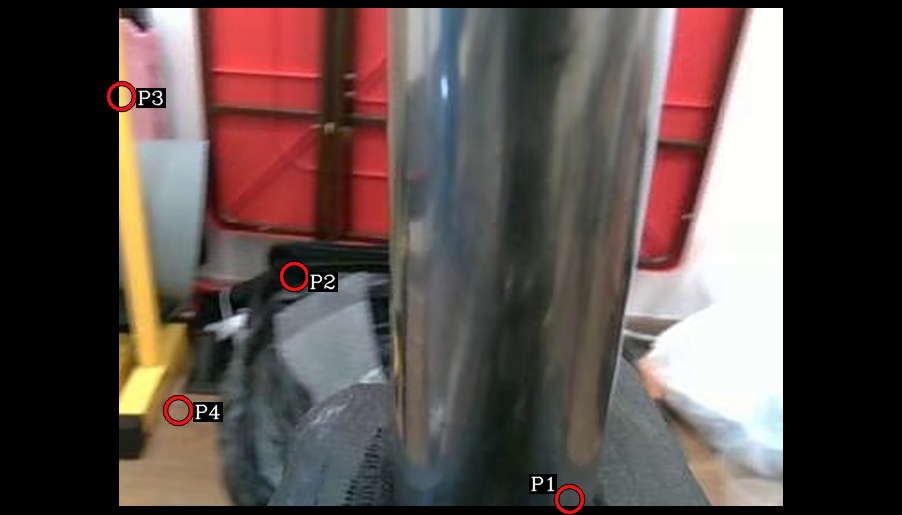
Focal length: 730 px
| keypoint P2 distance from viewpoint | 973 mm |
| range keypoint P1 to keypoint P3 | 1039 mm |
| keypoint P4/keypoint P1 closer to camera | Keypoint P1 |
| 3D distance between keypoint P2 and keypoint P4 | 345 mm |
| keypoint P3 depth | 962 mm |
